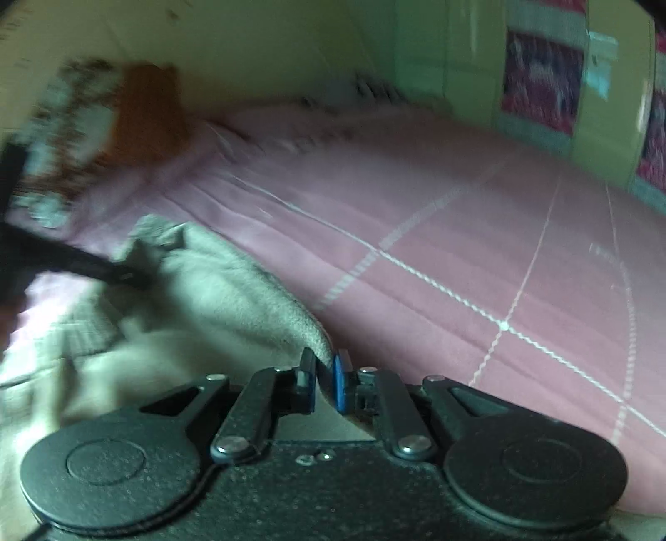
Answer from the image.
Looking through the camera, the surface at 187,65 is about 28.3 inches away.
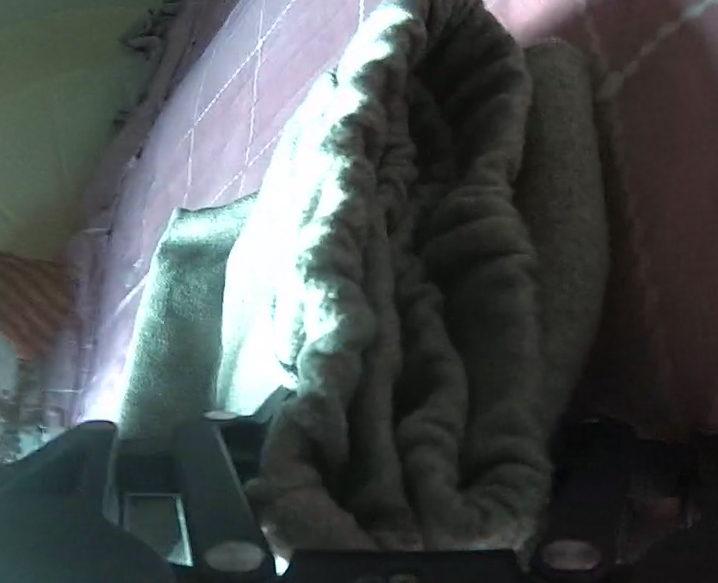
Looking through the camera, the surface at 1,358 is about 35.7 inches away.
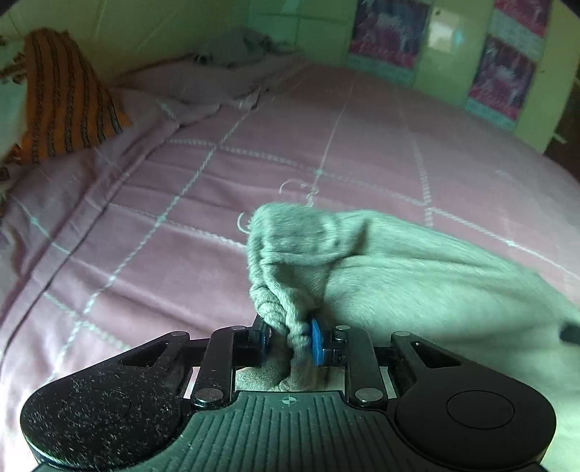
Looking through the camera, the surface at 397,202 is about 13.6 inches away.
